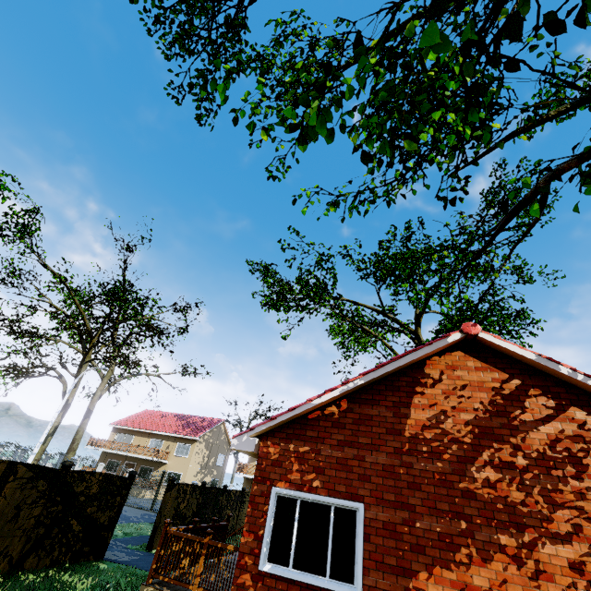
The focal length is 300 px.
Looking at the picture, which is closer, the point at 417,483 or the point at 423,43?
the point at 423,43

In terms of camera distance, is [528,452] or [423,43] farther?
[528,452]

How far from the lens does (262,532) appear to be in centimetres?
624

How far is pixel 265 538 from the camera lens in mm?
6145

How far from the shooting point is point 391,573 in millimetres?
5434

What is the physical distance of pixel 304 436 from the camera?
281 inches

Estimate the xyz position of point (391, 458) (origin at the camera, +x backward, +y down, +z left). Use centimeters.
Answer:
(-645, 356, -211)

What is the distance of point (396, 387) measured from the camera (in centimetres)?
727

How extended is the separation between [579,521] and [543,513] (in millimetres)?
531

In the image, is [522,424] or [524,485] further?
[522,424]

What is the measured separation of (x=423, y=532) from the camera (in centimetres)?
566

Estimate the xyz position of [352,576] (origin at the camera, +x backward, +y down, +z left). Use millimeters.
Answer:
(-5551, 5282, -1067)

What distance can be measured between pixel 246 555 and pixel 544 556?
548 centimetres

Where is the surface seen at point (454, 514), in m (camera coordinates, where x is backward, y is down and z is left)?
(-5.69, 4.22, -3.07)

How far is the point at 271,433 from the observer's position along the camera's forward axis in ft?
24.1

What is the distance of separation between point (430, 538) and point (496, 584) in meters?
1.09

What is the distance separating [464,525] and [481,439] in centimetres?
166

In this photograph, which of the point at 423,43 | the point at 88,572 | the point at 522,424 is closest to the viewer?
the point at 423,43

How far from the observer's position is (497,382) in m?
6.81

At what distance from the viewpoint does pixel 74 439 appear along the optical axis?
37844 mm

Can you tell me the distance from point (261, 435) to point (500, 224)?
1098 cm

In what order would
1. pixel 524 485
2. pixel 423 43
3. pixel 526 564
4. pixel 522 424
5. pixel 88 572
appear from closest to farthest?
pixel 423 43 < pixel 526 564 < pixel 524 485 < pixel 522 424 < pixel 88 572

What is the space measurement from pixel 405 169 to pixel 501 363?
5.06 metres
